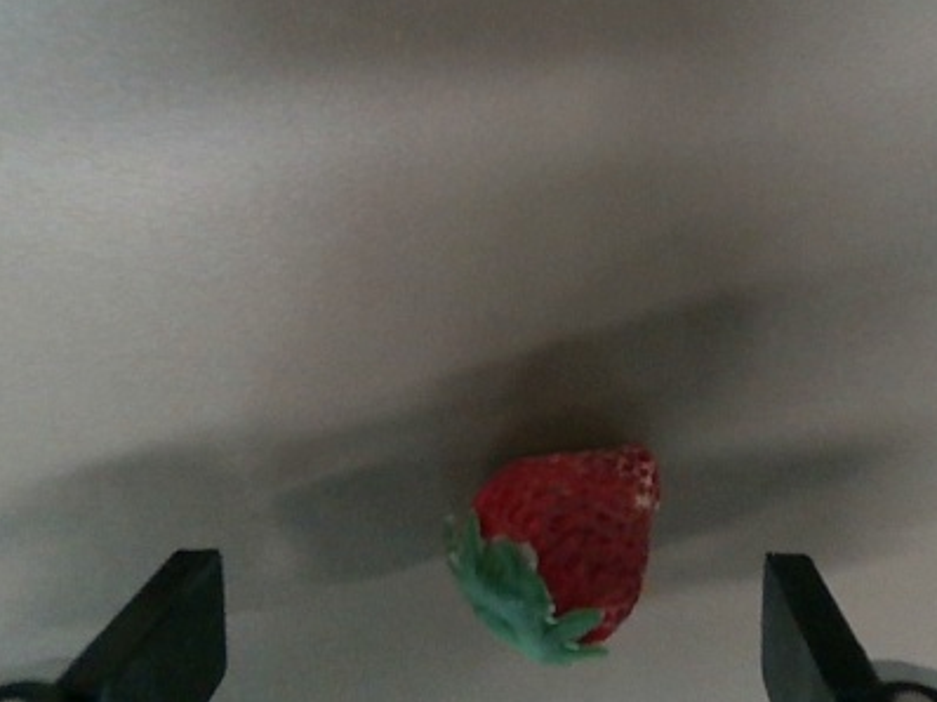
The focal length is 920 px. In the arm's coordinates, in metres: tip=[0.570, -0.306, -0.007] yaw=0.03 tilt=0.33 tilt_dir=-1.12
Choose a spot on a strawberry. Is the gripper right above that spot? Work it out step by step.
Strawberry: at (549, 552)
Spot straight below the gripper: (496, 572)
Error right in the picture ≈ 0.007 m
Error up in the picture ≈ 0.025 m
Picture right, in the arm's axes = (cos(yaw), sin(yaw)) = (cos(0.03), sin(0.03)) = (1.000, 0.030)
Picture up, in the arm's axes = (-sin(yaw), cos(yaw)) = (-0.030, 1.000)
Move = error right · picture right + error up · picture up = 0.007 · (1.000, 0.030) + 0.025 · (-0.030, 1.000) = (0.006, 0.025) m
New position = tip + move = (0.570, -0.306) + (0.006, 0.025) = (0.576, -0.281) m
Length of the move = √(0.006² + 0.025²) = 0.026 m
Lined up (within 0.02 m)? 0.026 ≥ 0.02, so no
